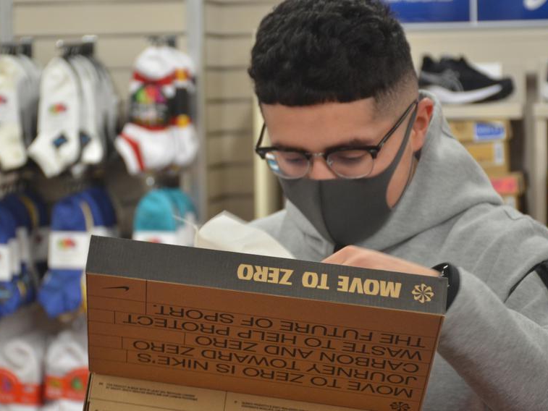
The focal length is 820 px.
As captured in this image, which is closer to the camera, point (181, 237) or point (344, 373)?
point (344, 373)

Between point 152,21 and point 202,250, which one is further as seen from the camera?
point 152,21

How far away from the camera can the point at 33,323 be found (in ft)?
13.5

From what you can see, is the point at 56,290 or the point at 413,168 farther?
the point at 56,290

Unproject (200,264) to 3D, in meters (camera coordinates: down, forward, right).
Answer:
(0.07, 0.91, -0.08)

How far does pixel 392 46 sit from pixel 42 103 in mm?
2607

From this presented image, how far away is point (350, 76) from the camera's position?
136cm

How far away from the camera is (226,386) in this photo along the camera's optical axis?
967 millimetres

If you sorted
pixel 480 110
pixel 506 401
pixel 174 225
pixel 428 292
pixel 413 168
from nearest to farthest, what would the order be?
pixel 428 292, pixel 506 401, pixel 413 168, pixel 480 110, pixel 174 225

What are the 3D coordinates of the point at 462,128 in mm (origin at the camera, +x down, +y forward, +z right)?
(-298, 3193, 728)

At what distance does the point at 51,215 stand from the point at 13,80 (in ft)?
2.15

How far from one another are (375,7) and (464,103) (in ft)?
6.14

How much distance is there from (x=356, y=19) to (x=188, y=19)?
2740 mm

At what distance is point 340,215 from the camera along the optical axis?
1.46 metres

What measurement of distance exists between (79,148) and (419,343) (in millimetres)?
2989

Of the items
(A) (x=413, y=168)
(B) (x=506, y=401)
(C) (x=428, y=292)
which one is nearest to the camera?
(C) (x=428, y=292)

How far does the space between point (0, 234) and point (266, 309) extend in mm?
3006

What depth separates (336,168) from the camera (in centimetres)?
140

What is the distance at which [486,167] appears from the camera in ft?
10.6

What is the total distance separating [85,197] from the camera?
149 inches

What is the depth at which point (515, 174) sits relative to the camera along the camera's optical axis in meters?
3.24

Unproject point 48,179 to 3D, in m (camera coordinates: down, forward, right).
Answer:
(-0.13, 4.20, -1.16)

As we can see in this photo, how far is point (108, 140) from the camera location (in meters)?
3.82
